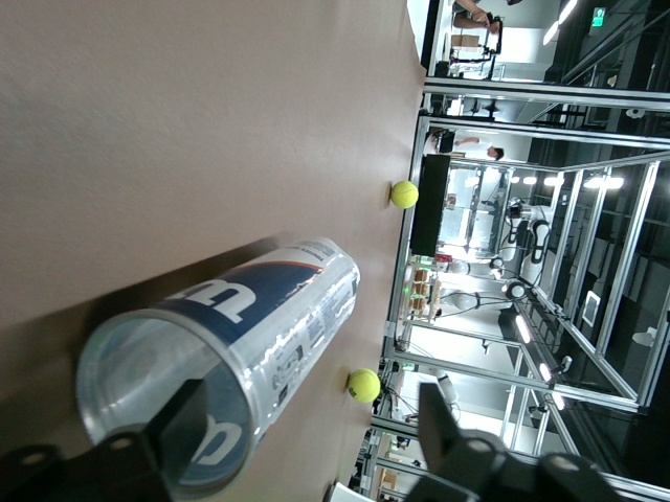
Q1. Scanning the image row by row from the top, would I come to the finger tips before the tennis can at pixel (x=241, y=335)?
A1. No.

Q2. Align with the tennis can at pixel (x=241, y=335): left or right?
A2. For the tennis can at pixel (x=241, y=335), it's left.

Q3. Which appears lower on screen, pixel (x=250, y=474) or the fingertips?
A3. Pixel (x=250, y=474) is lower in the picture.

